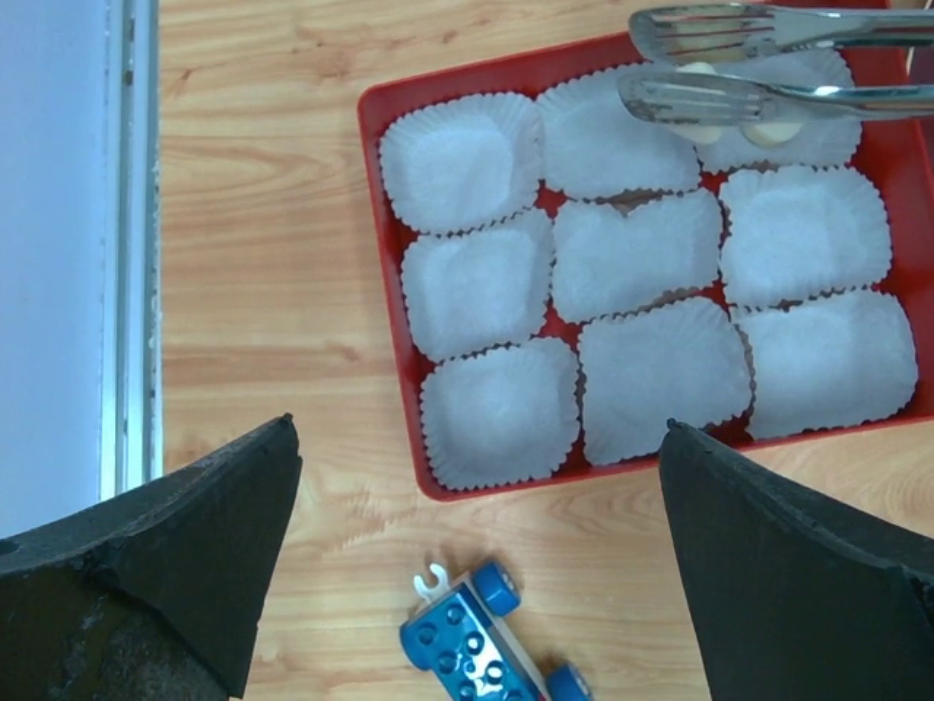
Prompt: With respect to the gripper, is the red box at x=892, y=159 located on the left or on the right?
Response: right

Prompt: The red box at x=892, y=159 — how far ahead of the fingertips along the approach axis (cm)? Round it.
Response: approx. 18 cm

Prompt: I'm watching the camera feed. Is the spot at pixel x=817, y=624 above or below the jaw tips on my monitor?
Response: below

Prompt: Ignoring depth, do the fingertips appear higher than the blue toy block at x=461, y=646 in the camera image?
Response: yes

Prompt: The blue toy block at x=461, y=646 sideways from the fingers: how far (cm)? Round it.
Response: 1 cm left

